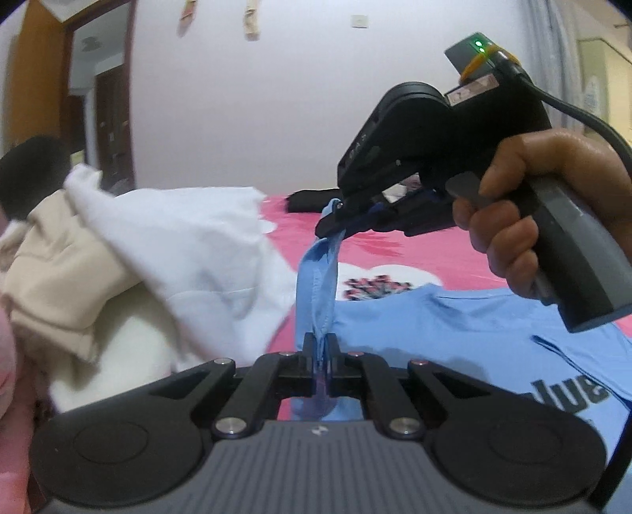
So is the spot at pixel (546, 141) further from the camera than 50 mm, would you say? Answer yes or no.
Yes.
between the spot at pixel (559, 388) and the spot at pixel (321, 171) which is further from camera
Reply in plain English.
The spot at pixel (321, 171) is more distant.
Depth estimate for the spot at pixel (428, 93), please. [millimeters] Reply in plain English.
I'd say 137 mm.
